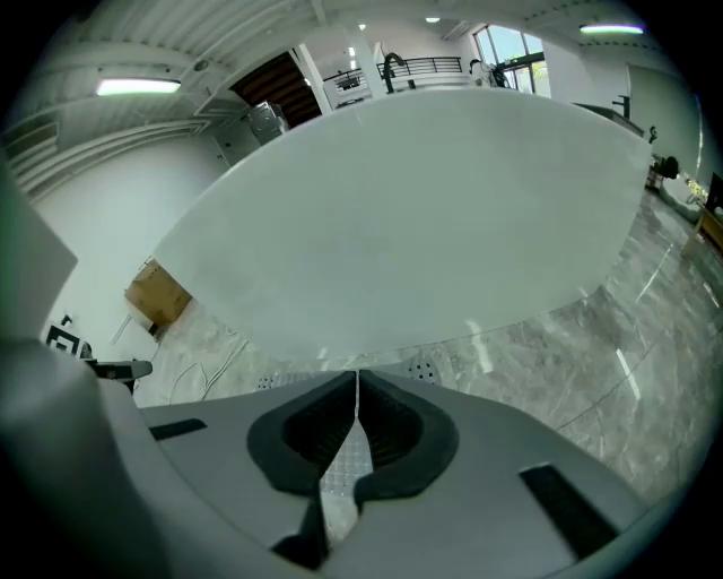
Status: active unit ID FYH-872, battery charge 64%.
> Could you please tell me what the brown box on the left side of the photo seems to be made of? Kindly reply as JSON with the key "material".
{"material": "cardboard"}
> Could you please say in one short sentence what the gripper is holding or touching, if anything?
The gripper does not appear to be holding anything.
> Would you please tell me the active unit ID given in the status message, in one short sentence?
The active unit ID is FYH-872.
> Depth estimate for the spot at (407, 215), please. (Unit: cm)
Somewhere near 21.8 centimeters.
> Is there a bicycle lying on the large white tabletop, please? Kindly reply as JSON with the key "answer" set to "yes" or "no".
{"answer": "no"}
